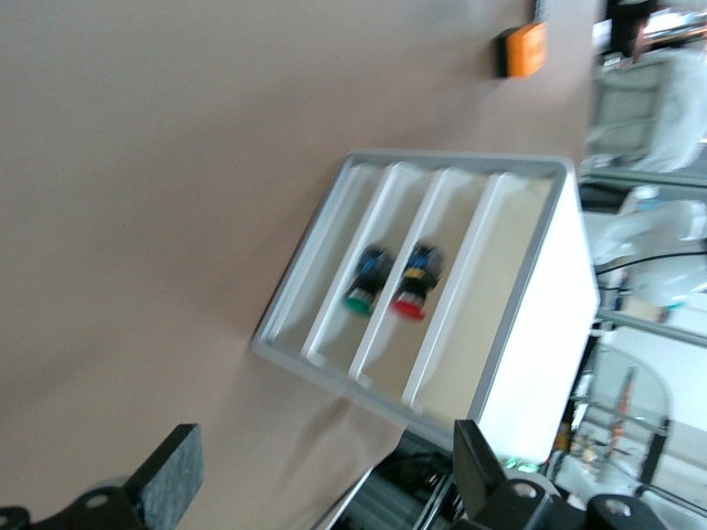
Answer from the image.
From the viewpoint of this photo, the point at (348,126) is 0.57 metres away.
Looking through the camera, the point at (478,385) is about 0.37 metres away.
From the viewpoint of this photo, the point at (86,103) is 0.35 metres away.
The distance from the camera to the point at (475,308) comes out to 0.42 metres.
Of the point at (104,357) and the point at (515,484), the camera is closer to the point at (515,484).
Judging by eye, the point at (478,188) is 0.47 metres from the camera.
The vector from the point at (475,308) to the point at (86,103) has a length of 0.38 metres.
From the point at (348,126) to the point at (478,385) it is 0.37 metres.
